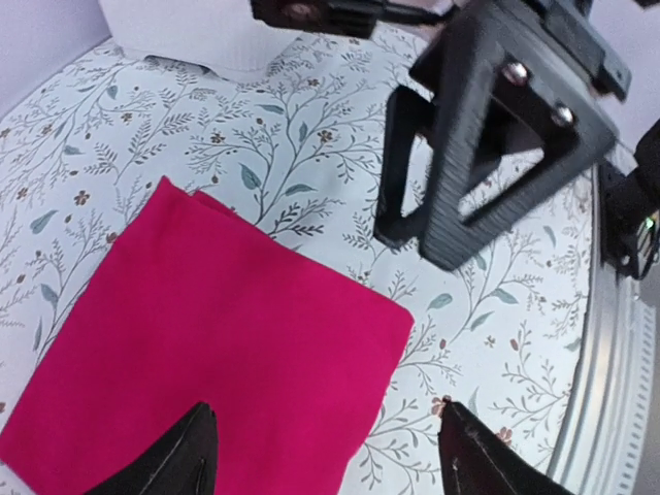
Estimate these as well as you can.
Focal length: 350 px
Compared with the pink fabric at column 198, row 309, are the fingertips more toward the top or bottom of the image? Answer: bottom
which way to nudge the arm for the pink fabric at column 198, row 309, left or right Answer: left
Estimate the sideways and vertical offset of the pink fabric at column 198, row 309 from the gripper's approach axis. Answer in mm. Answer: 90 left and 53 down
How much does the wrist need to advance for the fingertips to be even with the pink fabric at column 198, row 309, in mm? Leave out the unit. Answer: 124
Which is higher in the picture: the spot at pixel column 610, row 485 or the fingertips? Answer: the fingertips
